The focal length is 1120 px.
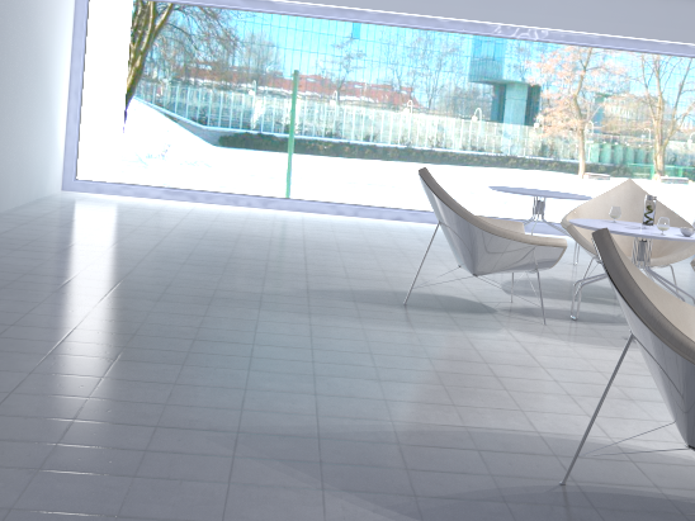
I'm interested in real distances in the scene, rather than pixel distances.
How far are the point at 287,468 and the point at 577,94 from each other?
10.1 metres

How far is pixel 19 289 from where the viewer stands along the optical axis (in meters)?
5.54

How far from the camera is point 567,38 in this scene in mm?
10898

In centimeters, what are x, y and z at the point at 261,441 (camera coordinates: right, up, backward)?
(-26, -55, -343)

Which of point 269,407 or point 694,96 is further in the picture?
point 694,96

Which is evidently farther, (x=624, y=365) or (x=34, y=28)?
(x=34, y=28)

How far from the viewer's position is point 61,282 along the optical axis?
5855 millimetres

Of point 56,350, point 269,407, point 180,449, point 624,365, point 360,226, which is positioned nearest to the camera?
point 180,449

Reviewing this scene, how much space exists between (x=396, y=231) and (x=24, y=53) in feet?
11.4

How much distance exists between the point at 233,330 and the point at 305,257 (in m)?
2.66

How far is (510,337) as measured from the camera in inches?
215

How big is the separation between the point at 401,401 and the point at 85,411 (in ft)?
3.70

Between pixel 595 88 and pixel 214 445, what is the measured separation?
10.1 meters

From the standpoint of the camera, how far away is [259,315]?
5.46 m

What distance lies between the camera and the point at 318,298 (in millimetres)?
6089

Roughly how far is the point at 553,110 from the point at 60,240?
6.88 meters

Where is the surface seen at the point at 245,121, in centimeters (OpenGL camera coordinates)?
(-113, 155, -1249)

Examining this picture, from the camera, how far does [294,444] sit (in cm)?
343

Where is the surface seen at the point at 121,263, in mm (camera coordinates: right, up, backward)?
(-1334, -13, -6680)

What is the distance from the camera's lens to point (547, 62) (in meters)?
12.6

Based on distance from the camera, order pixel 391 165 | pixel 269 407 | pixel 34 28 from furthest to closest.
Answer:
pixel 391 165, pixel 34 28, pixel 269 407

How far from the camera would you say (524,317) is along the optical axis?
20.0ft

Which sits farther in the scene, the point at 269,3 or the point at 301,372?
the point at 269,3
